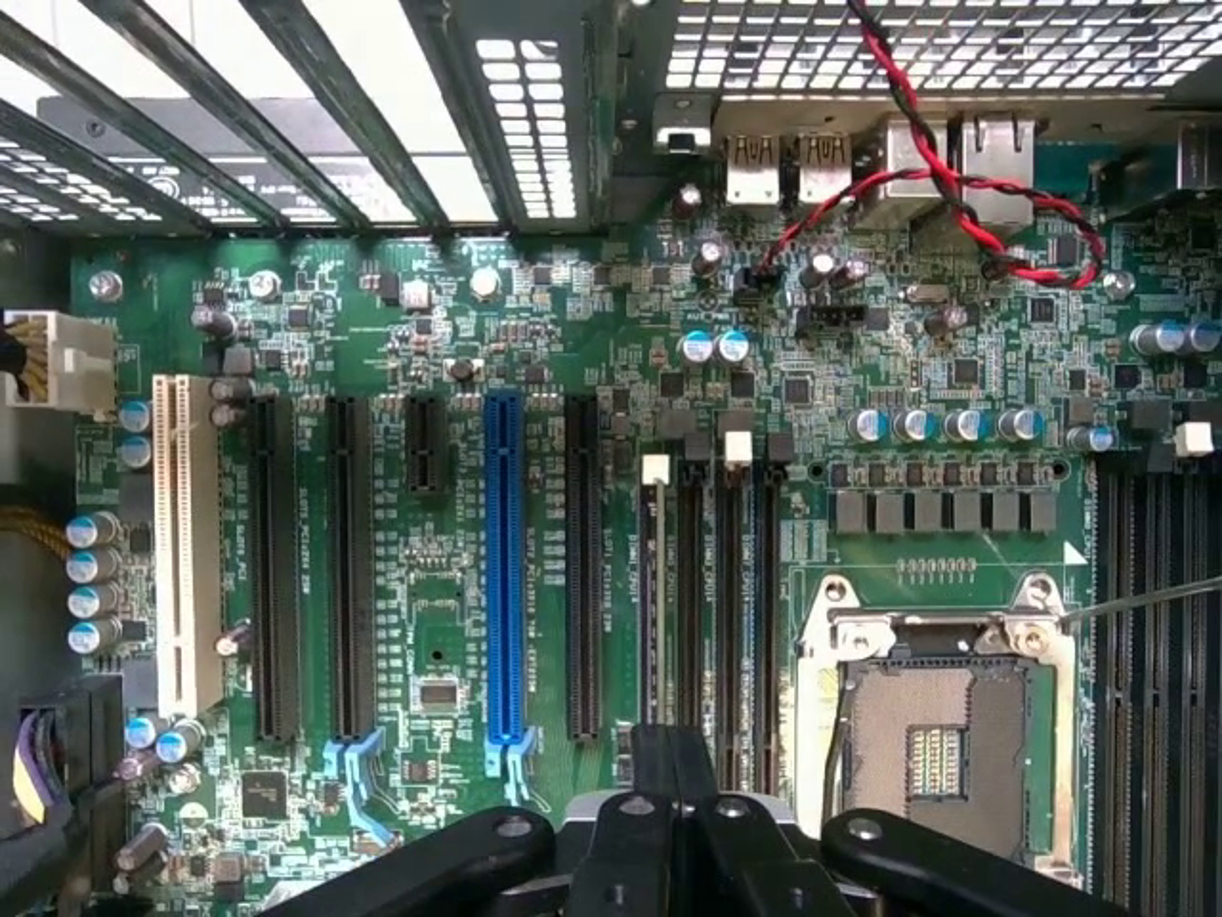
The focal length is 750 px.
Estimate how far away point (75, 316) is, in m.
0.199
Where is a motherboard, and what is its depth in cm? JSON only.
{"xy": [472, 507], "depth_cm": 20.2}
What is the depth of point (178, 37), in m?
0.106
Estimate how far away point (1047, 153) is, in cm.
18.9
